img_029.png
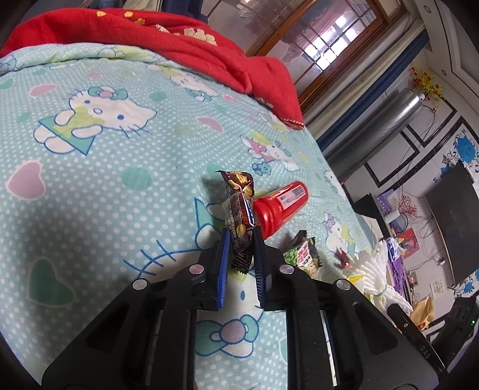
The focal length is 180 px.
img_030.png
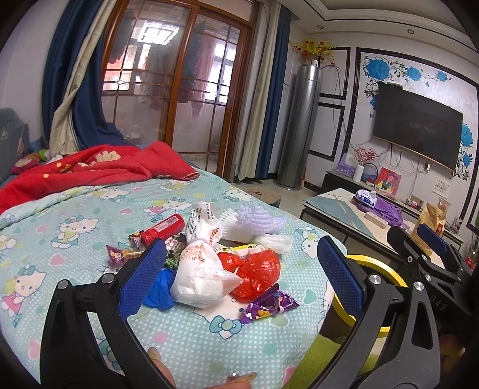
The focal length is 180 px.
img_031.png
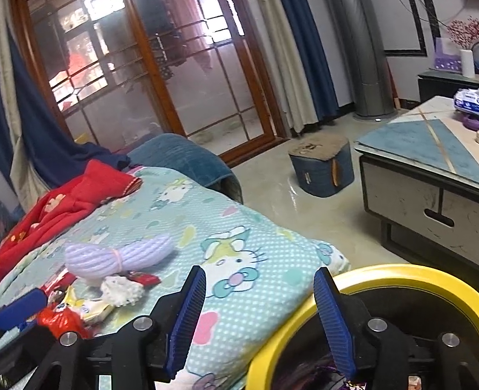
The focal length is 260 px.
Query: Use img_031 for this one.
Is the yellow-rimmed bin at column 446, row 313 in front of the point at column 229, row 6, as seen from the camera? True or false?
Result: true
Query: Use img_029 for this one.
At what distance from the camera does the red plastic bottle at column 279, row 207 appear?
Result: Measured from the camera, the red plastic bottle at column 279, row 207 is 14.7 cm away.
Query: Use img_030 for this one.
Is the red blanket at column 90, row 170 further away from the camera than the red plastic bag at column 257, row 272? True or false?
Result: true
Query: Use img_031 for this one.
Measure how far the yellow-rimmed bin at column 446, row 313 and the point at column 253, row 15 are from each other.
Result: Going straight from the yellow-rimmed bin at column 446, row 313 to the point at column 253, row 15 covers 215.9 cm.
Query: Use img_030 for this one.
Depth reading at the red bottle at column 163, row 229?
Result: From the lens, the red bottle at column 163, row 229 is about 30.0 cm away.
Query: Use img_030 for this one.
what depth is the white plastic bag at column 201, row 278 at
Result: The camera sees the white plastic bag at column 201, row 278 at a depth of 17.5 cm.
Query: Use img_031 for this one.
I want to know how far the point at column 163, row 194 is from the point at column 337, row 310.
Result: The actual distance between the point at column 163, row 194 and the point at column 337, row 310 is close to 49.8 cm.
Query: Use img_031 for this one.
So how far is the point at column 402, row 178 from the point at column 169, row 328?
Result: Measured in 3D, the distance from the point at column 402, row 178 to the point at column 169, row 328 is 74.6 cm.
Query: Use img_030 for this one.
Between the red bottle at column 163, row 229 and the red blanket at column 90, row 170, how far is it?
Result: Measured point to point, the red blanket at column 90, row 170 and the red bottle at column 163, row 229 are 36.3 cm apart.
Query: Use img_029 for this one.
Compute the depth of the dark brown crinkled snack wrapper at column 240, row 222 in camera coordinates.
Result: The camera sees the dark brown crinkled snack wrapper at column 240, row 222 at a depth of 12.0 cm.
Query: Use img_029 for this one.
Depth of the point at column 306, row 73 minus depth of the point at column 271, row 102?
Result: The front-to-back separation from the point at column 271, row 102 back to the point at column 306, row 73 is 118.5 cm.
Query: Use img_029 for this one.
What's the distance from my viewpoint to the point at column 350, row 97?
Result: The camera is separated from the point at column 350, row 97 by 150.5 cm.
